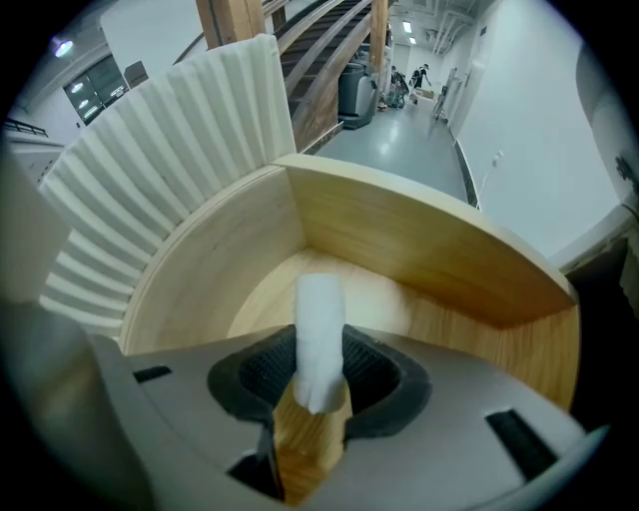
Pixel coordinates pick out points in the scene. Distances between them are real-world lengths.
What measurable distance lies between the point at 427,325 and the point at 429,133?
2525mm

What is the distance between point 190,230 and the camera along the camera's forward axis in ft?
0.232

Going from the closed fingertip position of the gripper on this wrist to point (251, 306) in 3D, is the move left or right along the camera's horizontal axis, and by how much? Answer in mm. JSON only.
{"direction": "left", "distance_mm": 67}

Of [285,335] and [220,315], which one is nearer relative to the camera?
[285,335]

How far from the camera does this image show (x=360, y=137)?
1279 millimetres

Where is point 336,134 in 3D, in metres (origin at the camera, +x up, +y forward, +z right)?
(1.209, 1.290, 0.184)

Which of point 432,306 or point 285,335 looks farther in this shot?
point 432,306

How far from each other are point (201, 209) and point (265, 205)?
0.042 metres

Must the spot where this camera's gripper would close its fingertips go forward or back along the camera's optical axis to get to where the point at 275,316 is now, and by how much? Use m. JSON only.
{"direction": "forward", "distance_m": 0.038}

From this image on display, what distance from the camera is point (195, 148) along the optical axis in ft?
0.177

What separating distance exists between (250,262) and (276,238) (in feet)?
0.108

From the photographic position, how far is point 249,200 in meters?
0.088

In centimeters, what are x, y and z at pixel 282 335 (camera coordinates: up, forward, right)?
(-5.1, 8.5, -2.3)

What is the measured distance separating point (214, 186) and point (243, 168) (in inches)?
0.82

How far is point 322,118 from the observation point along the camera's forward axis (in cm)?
100.0

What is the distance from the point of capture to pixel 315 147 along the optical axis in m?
1.099

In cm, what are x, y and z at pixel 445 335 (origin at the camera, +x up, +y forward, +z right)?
(-8.1, 11.1, 12.5)

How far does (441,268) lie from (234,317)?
200mm

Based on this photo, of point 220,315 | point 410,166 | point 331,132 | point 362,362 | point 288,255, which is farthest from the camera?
point 331,132

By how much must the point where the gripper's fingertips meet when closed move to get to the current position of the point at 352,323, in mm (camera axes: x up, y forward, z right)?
(-12, 24, 39)

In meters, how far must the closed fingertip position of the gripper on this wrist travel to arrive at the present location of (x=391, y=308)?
0.081

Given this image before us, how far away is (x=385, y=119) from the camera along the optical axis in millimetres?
1566

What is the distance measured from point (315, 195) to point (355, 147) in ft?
4.824

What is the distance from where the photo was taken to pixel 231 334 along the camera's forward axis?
0.459ft

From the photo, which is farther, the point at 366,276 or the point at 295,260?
the point at 295,260

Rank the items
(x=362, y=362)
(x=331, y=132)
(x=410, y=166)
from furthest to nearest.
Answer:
(x=331, y=132)
(x=410, y=166)
(x=362, y=362)

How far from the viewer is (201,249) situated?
8.1 centimetres
